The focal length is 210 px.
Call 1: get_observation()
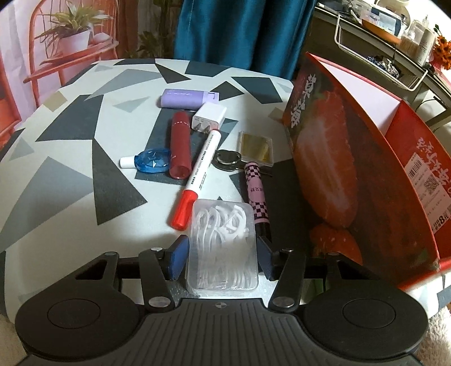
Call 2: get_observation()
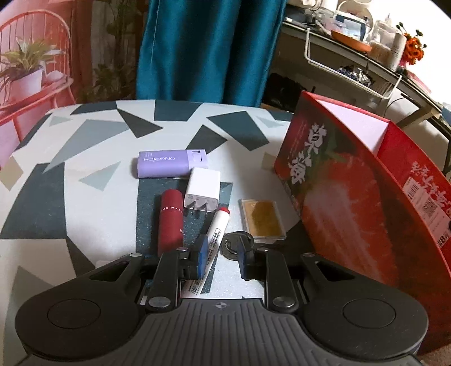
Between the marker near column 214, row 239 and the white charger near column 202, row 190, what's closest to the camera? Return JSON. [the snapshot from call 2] {"value": "marker"}
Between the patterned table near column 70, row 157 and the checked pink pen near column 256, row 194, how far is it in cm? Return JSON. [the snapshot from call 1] {"value_cm": 22.2}
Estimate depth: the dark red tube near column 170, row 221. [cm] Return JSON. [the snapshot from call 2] {"value_cm": 18.6}
